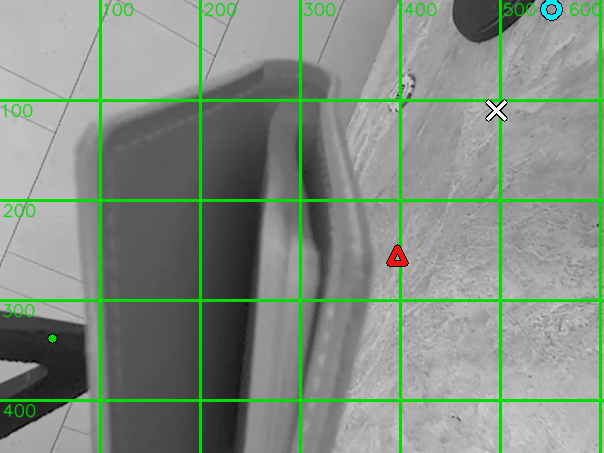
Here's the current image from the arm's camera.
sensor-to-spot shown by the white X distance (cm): 51.7
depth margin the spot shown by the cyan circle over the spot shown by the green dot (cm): 34.0
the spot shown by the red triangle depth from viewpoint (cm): 56.3
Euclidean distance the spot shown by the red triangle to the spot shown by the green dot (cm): 42.4
